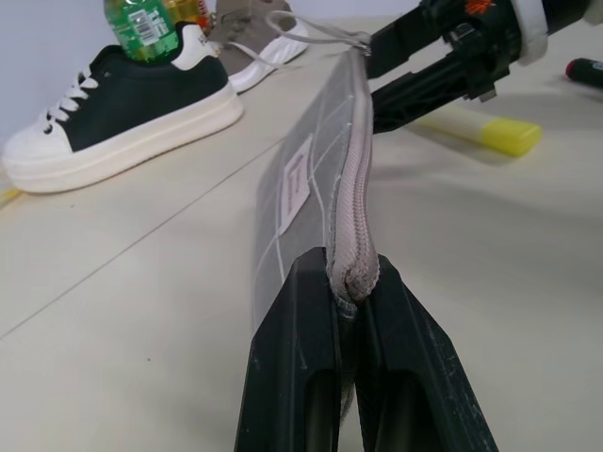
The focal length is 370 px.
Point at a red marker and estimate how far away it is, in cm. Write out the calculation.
Position in the image: (583, 72)
Endpoints: (583, 84), (587, 58)
Span in pixels = √((587 − 583)² + (84 − 58)²) = 26 px
True span ≈ 2.1 cm
Distance from the camera = focal length × true span ÷ span in pixels = 370 × 2.1 ÷ 26 = 29.9 cm
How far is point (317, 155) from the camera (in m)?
0.143
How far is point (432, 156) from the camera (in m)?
0.286
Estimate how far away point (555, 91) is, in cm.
32.5
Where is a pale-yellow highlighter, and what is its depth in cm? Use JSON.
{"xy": [477, 130], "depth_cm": 28.5}
